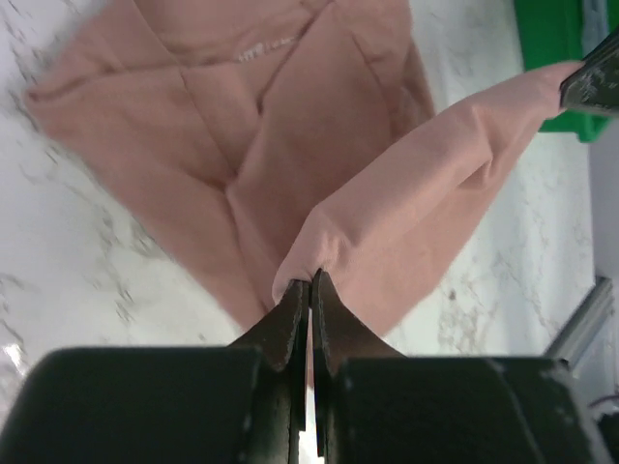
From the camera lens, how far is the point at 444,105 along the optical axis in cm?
35.0

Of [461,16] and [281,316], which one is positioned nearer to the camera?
[281,316]

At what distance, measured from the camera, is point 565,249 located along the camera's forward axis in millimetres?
557

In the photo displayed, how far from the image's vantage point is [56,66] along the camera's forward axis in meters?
0.18

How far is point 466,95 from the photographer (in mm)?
367

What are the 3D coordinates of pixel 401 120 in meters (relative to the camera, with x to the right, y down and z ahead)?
(0.070, -0.091, 0.306)

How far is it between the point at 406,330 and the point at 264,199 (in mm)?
207

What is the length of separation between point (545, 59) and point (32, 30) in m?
0.44

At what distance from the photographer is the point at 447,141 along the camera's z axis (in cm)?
19.4

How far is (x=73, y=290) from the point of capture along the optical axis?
19.7cm

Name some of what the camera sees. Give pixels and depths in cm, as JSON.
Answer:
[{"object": "dusty-pink t-shirt", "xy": [243, 145], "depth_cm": 23.1}]

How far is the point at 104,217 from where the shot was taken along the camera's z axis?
0.20 meters

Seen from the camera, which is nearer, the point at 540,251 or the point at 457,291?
the point at 457,291

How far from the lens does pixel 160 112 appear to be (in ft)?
0.66

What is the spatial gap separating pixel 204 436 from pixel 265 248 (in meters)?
0.20

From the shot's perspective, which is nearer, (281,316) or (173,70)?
(281,316)

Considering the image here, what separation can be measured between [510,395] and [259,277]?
0.708 feet

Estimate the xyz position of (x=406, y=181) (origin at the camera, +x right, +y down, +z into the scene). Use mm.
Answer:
(43, -24, 178)
